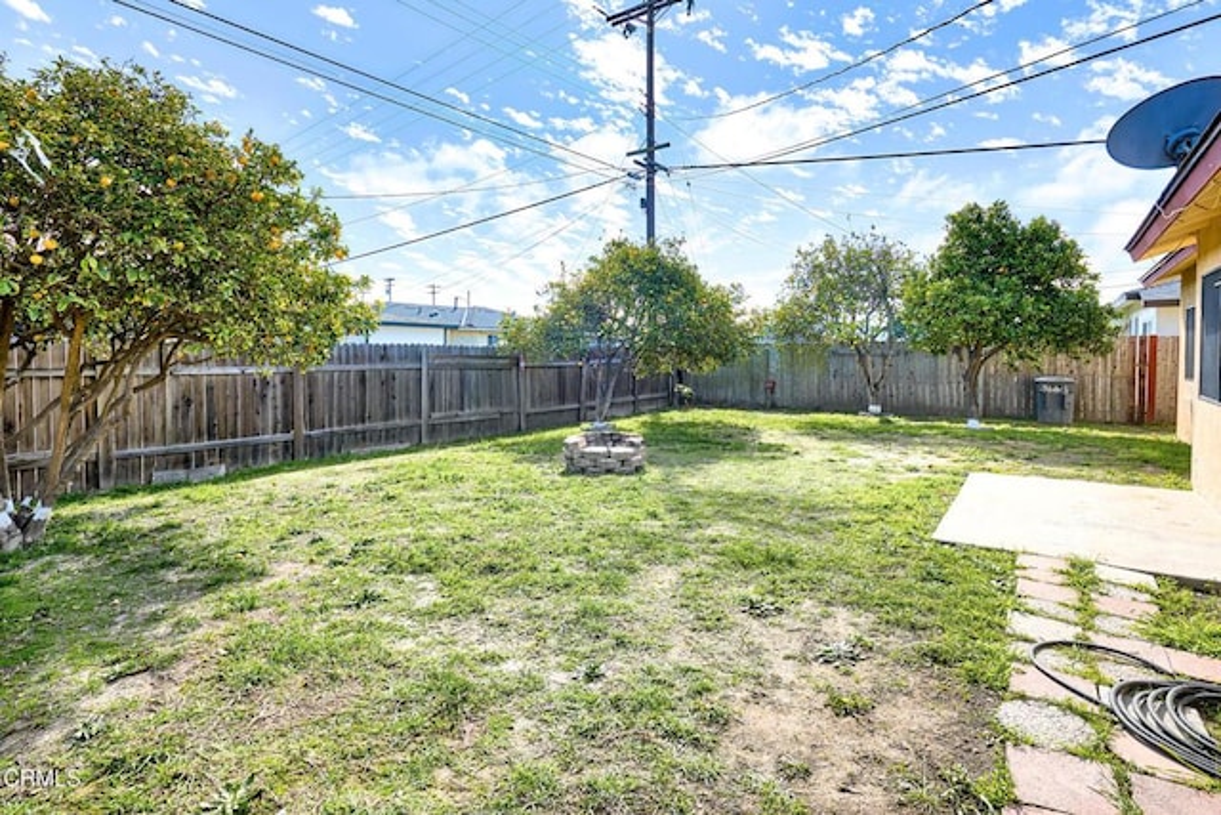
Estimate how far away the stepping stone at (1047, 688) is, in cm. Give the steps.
Endpoints: (1009, 677), (1080, 699)
Real size ≈ 26.6 cm
Size in the image = √((1080 - 1009)² + (699 - 677)²) = 74 px
Focal length ≈ 620 px
Depth = focal length × real size / size in the image = 620 × 26.6 / 74 = 222.9 cm
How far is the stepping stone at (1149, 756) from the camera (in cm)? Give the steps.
Endpoints: (1110, 735), (1200, 785)
Real size ≈ 29.8 cm
Size in the image = √((1200 - 1110)² + (785 - 735)²) = 103 px
Depth = focal length × real size / size in the image = 620 × 29.8 / 103 = 179.4 cm
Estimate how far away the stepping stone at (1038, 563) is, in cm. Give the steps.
Endpoints: (1016, 560), (1067, 565)
Real size ≈ 29.8 cm
Size in the image = √((1067 - 1016)² + (565 - 560)²) = 51 px
Depth = focal length × real size / size in the image = 620 × 29.8 / 51 = 362.3 cm
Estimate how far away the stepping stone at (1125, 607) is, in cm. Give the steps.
Endpoints: (1095, 599), (1153, 611)
Real size ≈ 28.1 cm
Size in the image = √((1153 - 1095)² + (611 - 599)²) = 59 px
Depth = focal length × real size / size in the image = 620 × 28.1 / 59 = 295.3 cm
